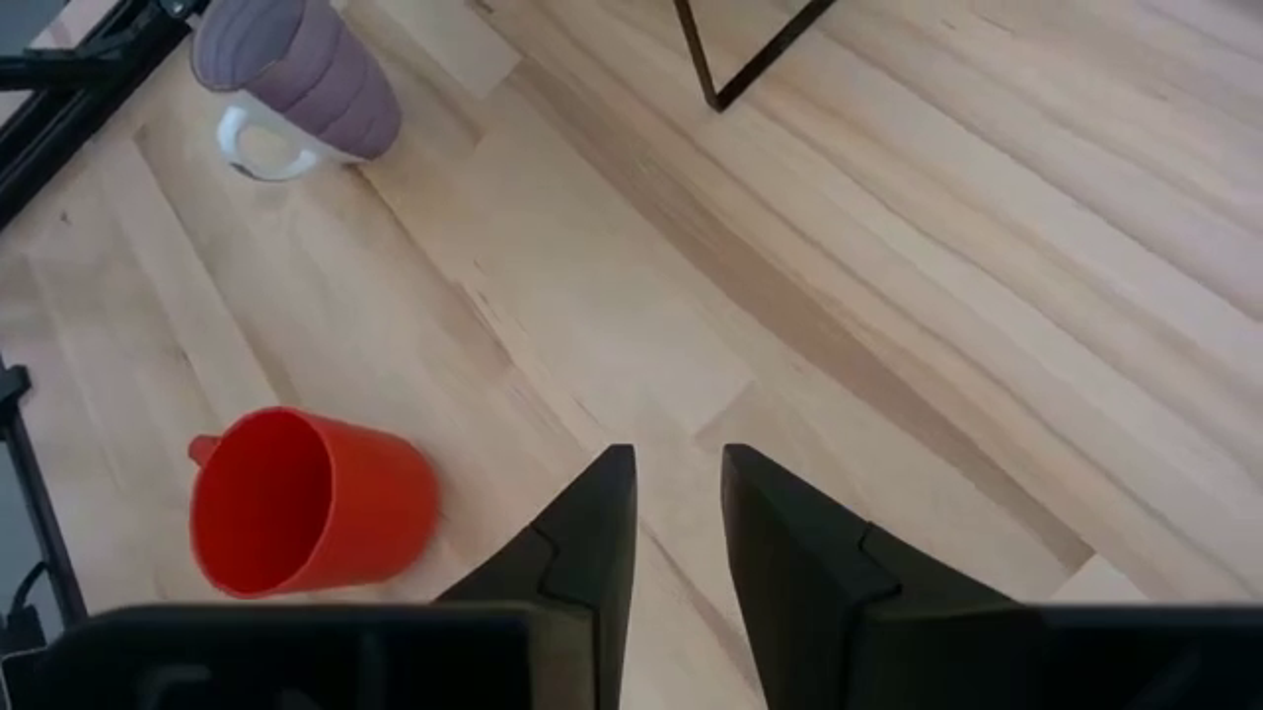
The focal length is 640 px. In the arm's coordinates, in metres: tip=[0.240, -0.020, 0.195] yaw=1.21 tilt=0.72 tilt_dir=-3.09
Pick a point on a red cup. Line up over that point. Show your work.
Red cup: at (279, 525)
Spot straight below the gripper: (797, 518)
Gap right in the image ≈ -0.260 m
Gap up in the image ≈ -0.003 m
Image right, in the arm's axes = (cos(yaw), sin(yaw)) = (cos(1.21), sin(1.21)) = (0.353, 0.936)
Image up, in the arm's axes = (-sin(yaw), cos(yaw)) = (-0.936, 0.353)
Move = gap right × image right + gap up × image up = -0.260 × (0.353, 0.936) + (-0.003) × (-0.936, 0.353) = (-0.089, -0.244) m
Goal = tip + move = (0.240, -0.020) + (-0.089, -0.244) = (0.151, -0.264) m
Distance to move = √((-0.089)² + (-0.244)²) = 0.260 m
Lined up to begin with (within 0.02 m)? 0.260 ≥ 0.02, so no
